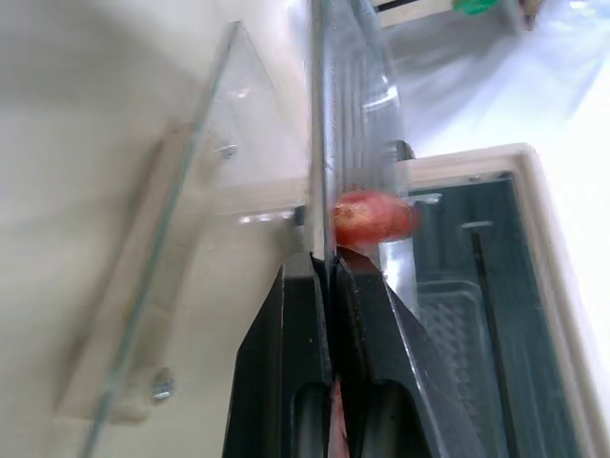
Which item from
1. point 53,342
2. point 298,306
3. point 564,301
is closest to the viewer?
point 298,306

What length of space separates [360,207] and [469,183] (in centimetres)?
21.7

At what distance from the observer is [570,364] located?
7.50 inches

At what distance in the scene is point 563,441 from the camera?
0.190 metres

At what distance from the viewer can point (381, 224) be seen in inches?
4.04

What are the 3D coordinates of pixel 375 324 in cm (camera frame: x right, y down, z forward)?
(1.3, 1.6, 6.4)

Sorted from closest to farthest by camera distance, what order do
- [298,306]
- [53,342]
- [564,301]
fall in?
1. [298,306]
2. [53,342]
3. [564,301]

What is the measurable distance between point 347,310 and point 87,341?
0.124m

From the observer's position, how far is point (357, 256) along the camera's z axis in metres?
0.086

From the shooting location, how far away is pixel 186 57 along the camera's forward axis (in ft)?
0.781

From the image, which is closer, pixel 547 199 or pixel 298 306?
pixel 298 306

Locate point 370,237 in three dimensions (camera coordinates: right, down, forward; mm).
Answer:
(19, 2, 100)

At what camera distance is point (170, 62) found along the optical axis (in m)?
0.225

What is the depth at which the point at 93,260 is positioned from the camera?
158 mm

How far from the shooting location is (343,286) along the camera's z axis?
75 millimetres

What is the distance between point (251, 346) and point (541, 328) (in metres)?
0.212

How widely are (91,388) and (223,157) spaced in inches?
6.42

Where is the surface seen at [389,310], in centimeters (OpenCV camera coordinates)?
(1.6, 1.5, 6.7)

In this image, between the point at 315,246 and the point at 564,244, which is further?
the point at 564,244

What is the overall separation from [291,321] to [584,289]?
20.6 cm

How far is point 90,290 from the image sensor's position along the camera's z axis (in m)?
0.153

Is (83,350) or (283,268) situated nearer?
(283,268)

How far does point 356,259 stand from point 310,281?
16mm
